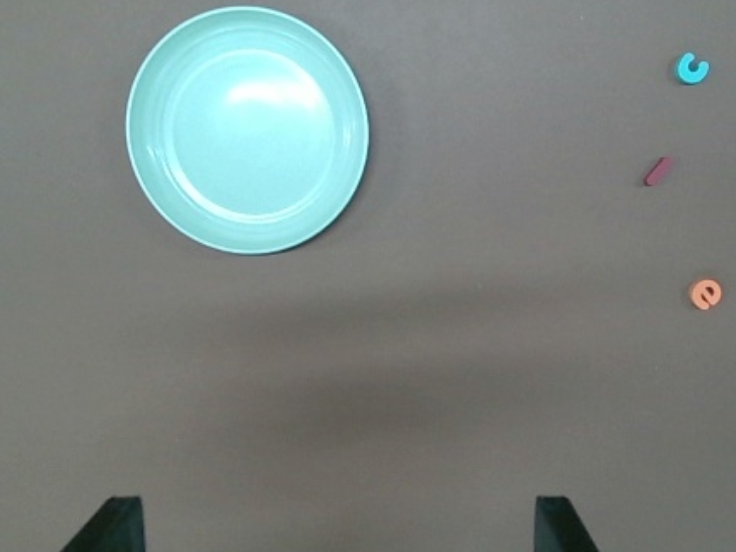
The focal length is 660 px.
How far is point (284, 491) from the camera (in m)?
0.610
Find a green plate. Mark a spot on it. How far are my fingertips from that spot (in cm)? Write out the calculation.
Where the fingertips would meet: pixel (341, 510), depth ≈ 16.4 cm
Green plate: pixel (246, 129), depth ≈ 55.5 cm
Ahead = object depth - fingertip depth = 55.5 - 16.4 = 39.1 cm
Right of the fingertips ≈ -10.4 cm
Down from the fingertips ≈ -17.2 cm
Total distance = √(ahead² + right² + down²) = √(39.1² + (-10.4)² + (-17.2)²) = 44.0 cm
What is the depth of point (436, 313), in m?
0.583
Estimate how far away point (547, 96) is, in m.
0.554
